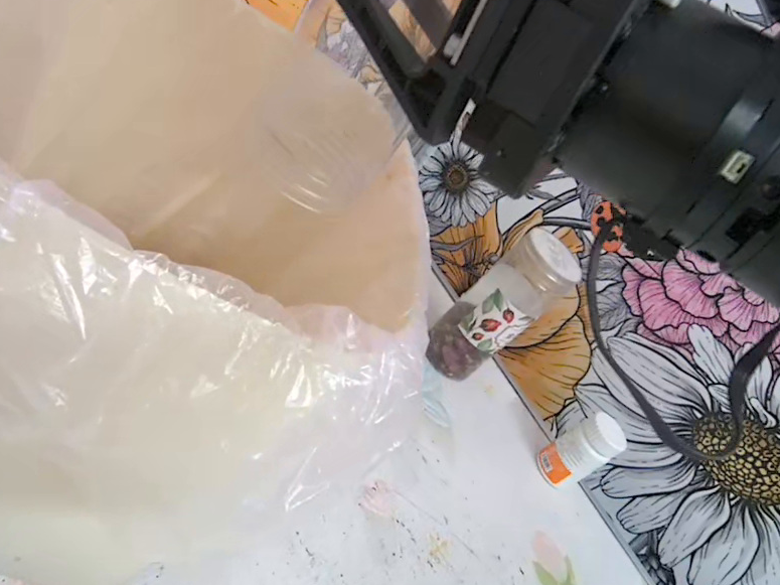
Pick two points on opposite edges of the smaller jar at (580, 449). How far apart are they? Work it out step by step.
Physical span: about 9.1 cm
Opposite edges: (543, 472), (620, 425)
Apparent span = sqrt((620 - 543)^2 + (472 - 425)^2) = 90 px
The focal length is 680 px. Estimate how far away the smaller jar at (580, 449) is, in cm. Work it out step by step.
Depth = focal length * physical span / apparent span = 680 * 9.1 / 90 = 68.8 cm
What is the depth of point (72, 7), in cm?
33.6
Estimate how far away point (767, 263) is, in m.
0.189
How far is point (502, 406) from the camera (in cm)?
75.8
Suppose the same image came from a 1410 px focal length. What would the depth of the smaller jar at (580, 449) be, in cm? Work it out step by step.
Depth = focal length * physical span / apparent span = 1410 * 9.1 / 90 = 142.6 cm
